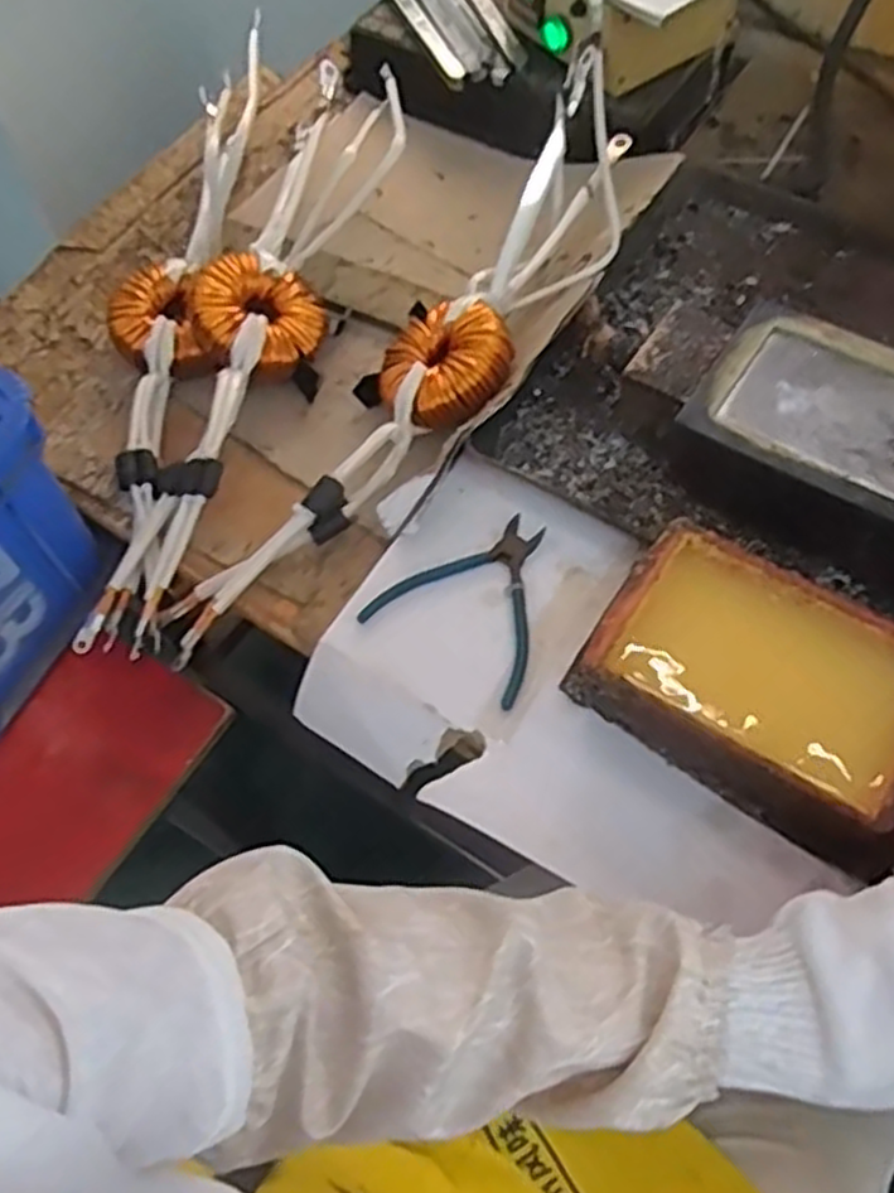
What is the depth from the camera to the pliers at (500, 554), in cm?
65.6
